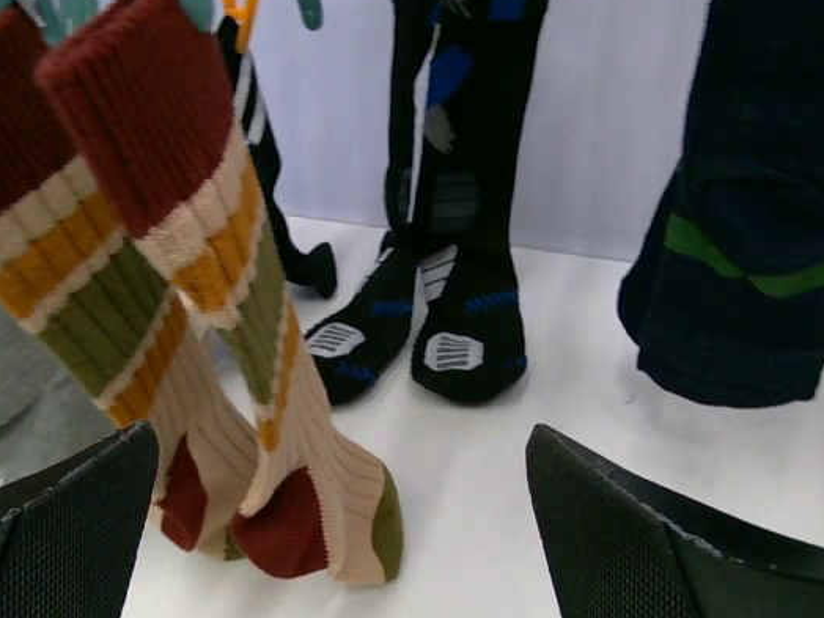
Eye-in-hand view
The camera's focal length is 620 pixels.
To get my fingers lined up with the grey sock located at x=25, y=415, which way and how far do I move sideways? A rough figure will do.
It comes to 17 cm left.
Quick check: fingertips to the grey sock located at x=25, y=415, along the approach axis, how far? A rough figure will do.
10 cm more.
